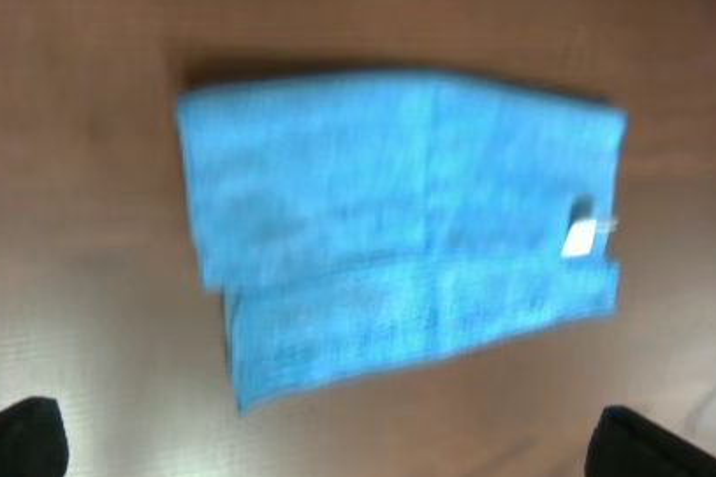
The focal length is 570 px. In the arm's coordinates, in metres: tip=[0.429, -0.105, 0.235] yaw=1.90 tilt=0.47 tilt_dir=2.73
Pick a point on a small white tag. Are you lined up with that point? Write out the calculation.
Small white tag: at (583, 229)
Spot straight below the gripper: (180, 238)
Gap right in the image ~ 0.266 m
Gap up in the image ~ 0.001 m
Image right, in the arm's axes = (cos(yaw), sin(yaw)) = (cos(1.90), sin(1.90)) = (-0.323, 0.946)
Image up, in the arm's axes = (-sin(yaw), cos(yaw)) = (-0.946, -0.323)
Move = gap right * image right + gap up * image up = 0.266 * (-0.323, 0.946) + 0.001 * (-0.946, -0.323) = (-0.087, 0.251) m
New position = tip + move = (0.429, -0.105) + (-0.087, 0.251) = (0.342, 0.146) m
Length of the move = sqrt((-0.087)**2 + 0.251**2) = 0.266 m
Lined up (within 0.02 m)? 0.266 >= 0.02, so no
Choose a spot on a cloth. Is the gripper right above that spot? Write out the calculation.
Cloth: at (391, 185)
Spot straight below the gripper: (180, 238)
Gap right in the image ~ 0.123 m
Gap up in the image ~ 0.031 m
Image right, in the arm's axes = (cos(yaw), sin(yaw)) = (cos(1.90), sin(1.90)) = (-0.323, 0.946)
Image up, in the arm's axes = (-sin(yaw), cos(yaw)) = (-0.946, -0.323)
Move = gap right * image right + gap up * image up = 0.123 * (-0.323, 0.946) + 0.031 * (-0.946, -0.323) = (-0.069, 0.106) m
New position = tip + move = (0.429, -0.105) + (-0.069, 0.106) = (0.360, 0.001) m
Length of the move = sqrt((-0.069)**2 + 0.106**2) = 0.126 m
Lined up (within 0.02 m)? 0.126 >= 0.02, so no
